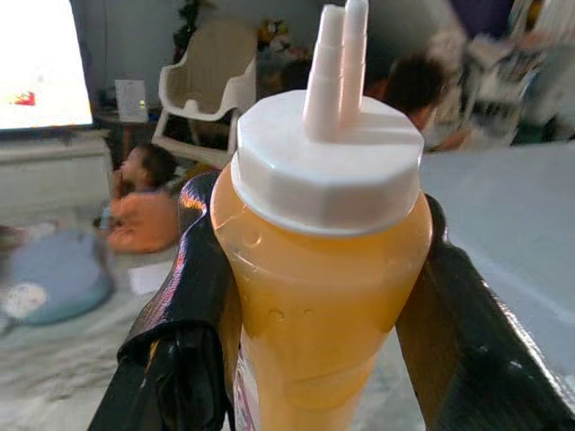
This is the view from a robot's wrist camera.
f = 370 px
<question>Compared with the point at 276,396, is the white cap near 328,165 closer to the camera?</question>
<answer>Yep</answer>
